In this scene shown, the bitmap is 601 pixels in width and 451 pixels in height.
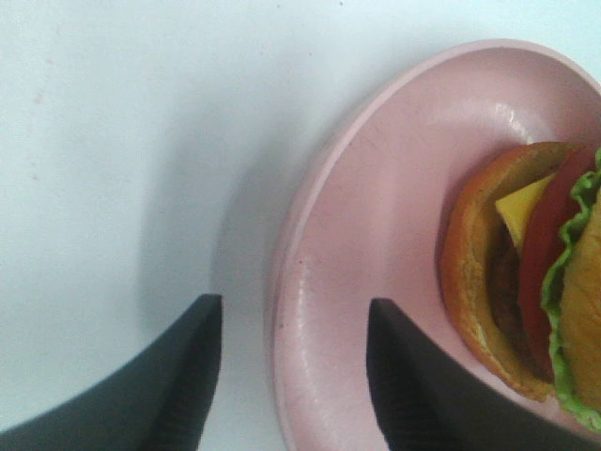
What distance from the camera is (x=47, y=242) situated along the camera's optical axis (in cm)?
13.1

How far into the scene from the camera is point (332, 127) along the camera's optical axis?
0.564ft

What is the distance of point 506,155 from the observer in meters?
0.184

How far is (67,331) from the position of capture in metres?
0.135

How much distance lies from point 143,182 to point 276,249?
4.9 cm

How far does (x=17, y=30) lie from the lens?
4.90 inches

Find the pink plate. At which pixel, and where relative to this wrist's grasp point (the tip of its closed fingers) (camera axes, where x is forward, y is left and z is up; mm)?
(376, 236), offset (57, -28, 21)

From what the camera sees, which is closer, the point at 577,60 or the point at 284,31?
the point at 284,31

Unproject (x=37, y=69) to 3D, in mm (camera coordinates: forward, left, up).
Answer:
(127, 71, 37)

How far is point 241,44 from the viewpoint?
0.154 m

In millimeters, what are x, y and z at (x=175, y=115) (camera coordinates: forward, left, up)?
(145, 39, 29)

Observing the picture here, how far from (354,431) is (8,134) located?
0.151 m

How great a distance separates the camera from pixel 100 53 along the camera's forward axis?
13.4 centimetres

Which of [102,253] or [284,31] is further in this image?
[284,31]

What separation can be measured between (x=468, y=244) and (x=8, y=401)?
0.504ft

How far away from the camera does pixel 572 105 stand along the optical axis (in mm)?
197

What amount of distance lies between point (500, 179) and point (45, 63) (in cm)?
15.2

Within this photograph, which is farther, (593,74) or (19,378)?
(593,74)
